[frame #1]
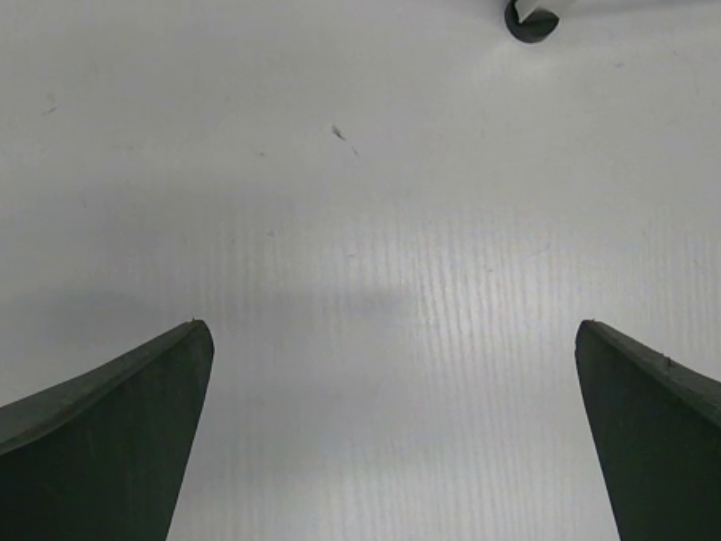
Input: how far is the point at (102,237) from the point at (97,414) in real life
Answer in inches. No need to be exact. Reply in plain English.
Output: Approximately 7 inches.
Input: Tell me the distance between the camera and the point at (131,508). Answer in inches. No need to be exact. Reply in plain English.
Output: 4 inches.
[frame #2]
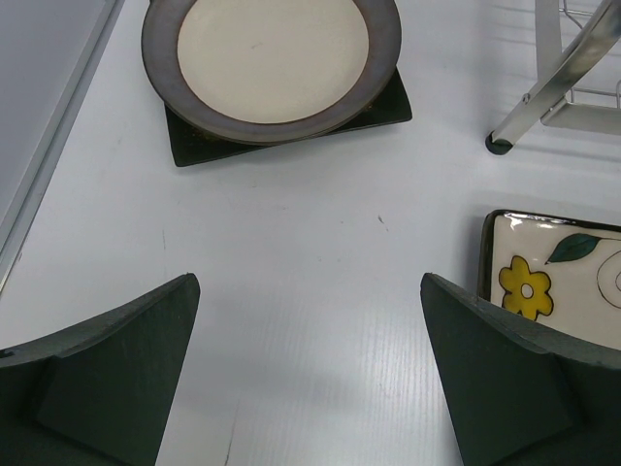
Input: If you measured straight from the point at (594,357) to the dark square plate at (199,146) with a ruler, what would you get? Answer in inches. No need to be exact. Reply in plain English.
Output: Straight line: 12 inches.
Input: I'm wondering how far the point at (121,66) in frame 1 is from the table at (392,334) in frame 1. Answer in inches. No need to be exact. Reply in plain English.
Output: My estimate is 6 inches.
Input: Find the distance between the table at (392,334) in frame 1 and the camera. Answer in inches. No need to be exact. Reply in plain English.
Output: The camera is 10 inches from the table at (392,334) in frame 1.
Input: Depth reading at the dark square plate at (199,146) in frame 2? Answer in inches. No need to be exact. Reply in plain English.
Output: Around 13 inches.
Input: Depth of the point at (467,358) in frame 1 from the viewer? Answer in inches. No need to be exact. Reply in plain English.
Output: Around 11 inches.
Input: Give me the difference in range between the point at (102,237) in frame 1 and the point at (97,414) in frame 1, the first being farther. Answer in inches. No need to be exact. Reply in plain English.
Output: By about 6 inches.
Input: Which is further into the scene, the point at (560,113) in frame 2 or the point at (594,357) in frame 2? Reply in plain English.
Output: My answer is the point at (560,113) in frame 2.
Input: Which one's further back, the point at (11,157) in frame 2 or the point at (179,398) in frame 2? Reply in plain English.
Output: Farther: the point at (11,157) in frame 2
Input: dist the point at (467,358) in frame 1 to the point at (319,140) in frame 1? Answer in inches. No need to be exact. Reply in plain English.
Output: Roughly 4 inches in a straight line.
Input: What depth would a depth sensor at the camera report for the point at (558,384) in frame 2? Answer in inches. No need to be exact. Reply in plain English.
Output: 3 inches, roughly.
